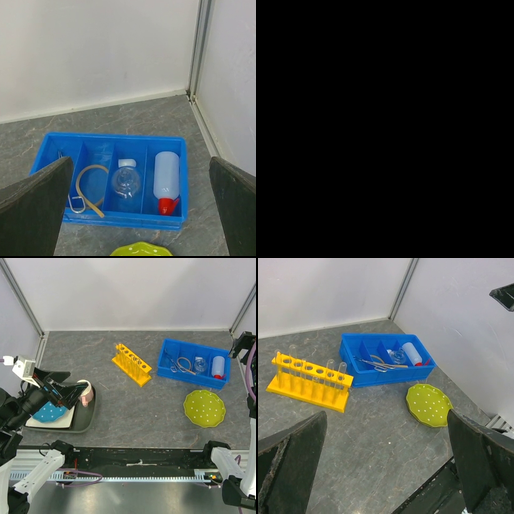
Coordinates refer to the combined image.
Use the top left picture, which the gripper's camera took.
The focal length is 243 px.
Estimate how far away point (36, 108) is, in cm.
75.7
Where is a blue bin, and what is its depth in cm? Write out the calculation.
Location: (113, 138)
Edges: (107, 225), (111, 134)
Size in pixels = sqrt((111 - 107)^2 + (225 - 134)^2) = 91 px
Physical size: about 20.7 cm
Distance = focal length * physical size / size in pixels = 243 * 20.7 / 91 = 55.3 cm
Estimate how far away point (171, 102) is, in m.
0.767
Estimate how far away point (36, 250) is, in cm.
9.7
